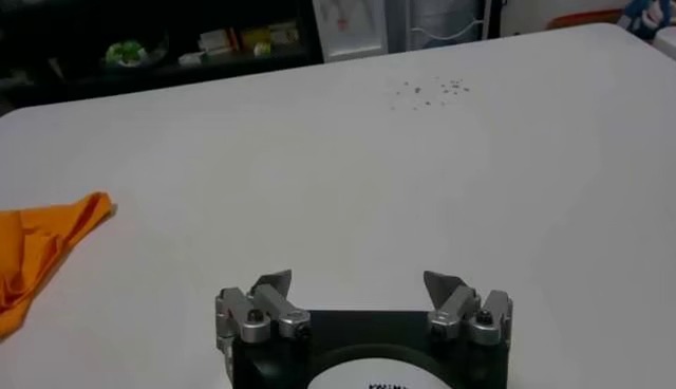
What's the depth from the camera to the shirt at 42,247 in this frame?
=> Maybe 38.4 centimeters.
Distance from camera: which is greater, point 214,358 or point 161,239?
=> Point 161,239 is further away.
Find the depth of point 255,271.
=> 32.3 centimeters, roughly.
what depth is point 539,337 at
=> Around 23.9 centimeters.
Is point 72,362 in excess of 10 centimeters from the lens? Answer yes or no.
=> yes
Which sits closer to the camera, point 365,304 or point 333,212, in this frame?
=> Looks like point 365,304.
